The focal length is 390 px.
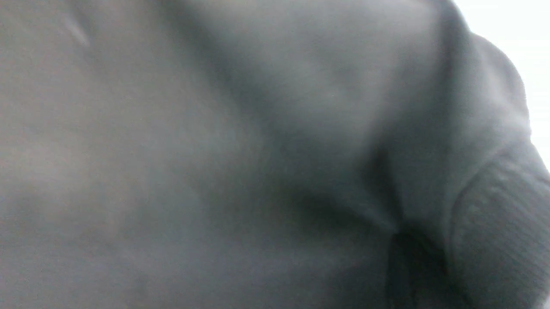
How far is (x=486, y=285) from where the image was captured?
86 millimetres

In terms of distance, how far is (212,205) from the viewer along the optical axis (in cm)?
16.2

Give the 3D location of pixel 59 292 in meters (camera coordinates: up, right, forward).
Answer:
(-0.054, -0.084, 0.154)

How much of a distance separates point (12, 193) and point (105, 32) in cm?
7.0

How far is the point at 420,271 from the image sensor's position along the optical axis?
0.298 ft

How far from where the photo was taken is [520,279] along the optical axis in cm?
8.5

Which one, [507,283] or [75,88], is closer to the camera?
[507,283]

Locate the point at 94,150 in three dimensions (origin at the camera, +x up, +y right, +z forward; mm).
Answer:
(2, -71, 157)

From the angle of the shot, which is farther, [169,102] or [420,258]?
[169,102]

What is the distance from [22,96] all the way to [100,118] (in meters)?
0.03

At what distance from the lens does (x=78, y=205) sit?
0.16m

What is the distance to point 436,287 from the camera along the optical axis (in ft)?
0.29

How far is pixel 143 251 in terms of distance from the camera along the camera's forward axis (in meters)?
0.16

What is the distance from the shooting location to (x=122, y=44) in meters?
0.15

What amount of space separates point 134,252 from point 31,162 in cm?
5.1

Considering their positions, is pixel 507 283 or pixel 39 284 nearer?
pixel 507 283

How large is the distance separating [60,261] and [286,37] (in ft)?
0.40

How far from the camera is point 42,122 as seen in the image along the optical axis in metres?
0.15

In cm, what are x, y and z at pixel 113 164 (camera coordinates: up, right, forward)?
(-0.4, -6.5, 15.9)

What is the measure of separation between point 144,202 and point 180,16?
0.07 m

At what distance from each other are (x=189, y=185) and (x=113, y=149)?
0.03m
